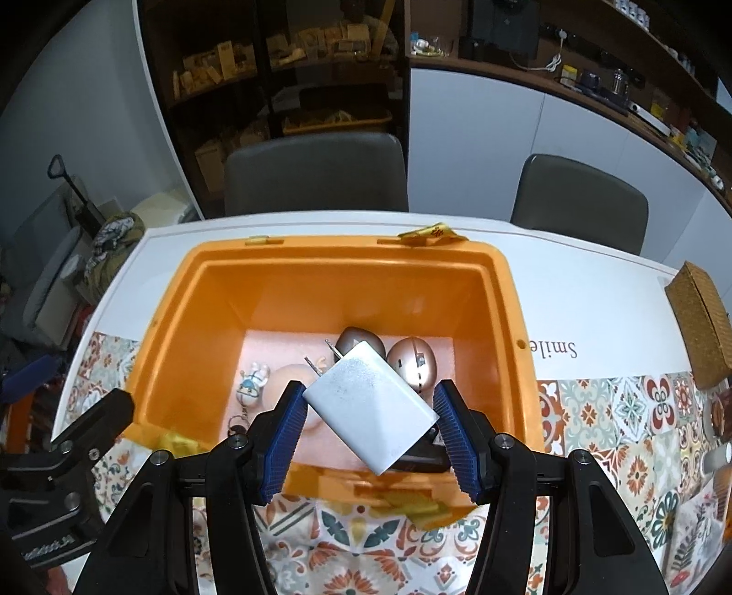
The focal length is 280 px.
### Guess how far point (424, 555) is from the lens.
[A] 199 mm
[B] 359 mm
A

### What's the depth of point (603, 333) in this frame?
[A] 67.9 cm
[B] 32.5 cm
B

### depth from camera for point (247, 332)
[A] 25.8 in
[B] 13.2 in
B

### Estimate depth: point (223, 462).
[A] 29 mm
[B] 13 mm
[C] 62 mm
C

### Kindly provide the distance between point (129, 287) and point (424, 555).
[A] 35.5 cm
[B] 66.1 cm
B

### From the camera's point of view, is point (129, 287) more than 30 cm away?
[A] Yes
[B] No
A

